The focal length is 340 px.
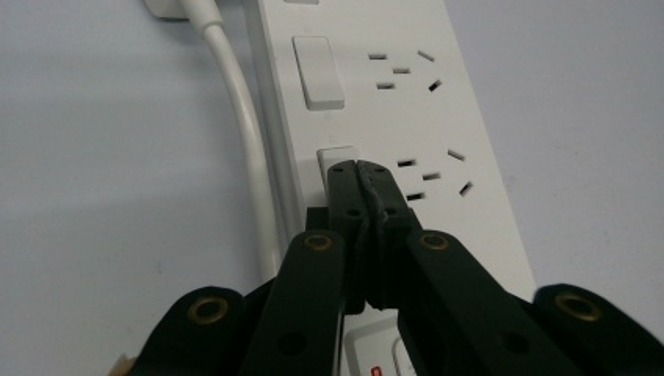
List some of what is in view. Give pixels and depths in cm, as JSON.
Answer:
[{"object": "white power strip", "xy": [439, 118], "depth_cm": 13.4}]

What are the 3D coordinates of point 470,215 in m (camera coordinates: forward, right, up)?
(0.126, 0.051, -0.010)

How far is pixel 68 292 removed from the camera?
0.103 m

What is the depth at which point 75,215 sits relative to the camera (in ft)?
0.356

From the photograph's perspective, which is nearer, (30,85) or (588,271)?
(30,85)

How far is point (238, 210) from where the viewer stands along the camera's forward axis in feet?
0.411

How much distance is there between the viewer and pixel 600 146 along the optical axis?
20.0cm

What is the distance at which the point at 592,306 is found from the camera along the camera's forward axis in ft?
0.189

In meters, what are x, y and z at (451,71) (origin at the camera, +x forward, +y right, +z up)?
(0.142, 0.050, 0.049)

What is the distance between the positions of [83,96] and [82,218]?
1.72 inches

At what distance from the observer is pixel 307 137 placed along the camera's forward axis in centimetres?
11.5

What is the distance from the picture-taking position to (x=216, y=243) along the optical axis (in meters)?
0.120

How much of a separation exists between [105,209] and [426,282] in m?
0.105

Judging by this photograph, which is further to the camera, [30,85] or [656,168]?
[656,168]

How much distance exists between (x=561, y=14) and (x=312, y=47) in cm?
19.5

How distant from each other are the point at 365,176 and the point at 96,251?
0.089m

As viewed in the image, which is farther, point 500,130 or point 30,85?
point 500,130

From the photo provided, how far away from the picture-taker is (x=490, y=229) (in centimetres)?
12.7
